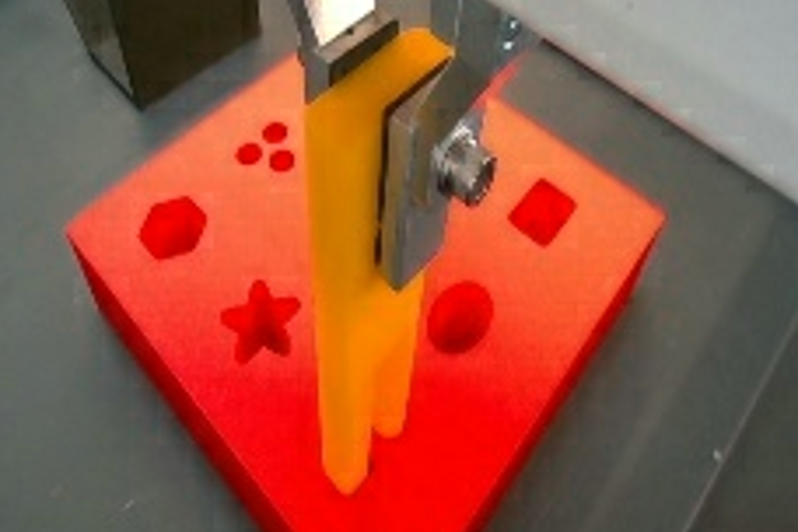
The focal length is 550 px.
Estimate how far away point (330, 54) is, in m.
0.118
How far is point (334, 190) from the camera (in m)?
0.123
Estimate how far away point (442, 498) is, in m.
0.220
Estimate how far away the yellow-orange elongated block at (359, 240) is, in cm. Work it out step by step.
Actual size ≈ 12.7 cm
Endpoints: (332, 479), (381, 55)
Size in the image = √((381 − 332)² + (479 − 55)²) = 427 px
Depth = focal length × actual size ÷ size in the image = 550 × 12.7 ÷ 427 = 16.4 cm
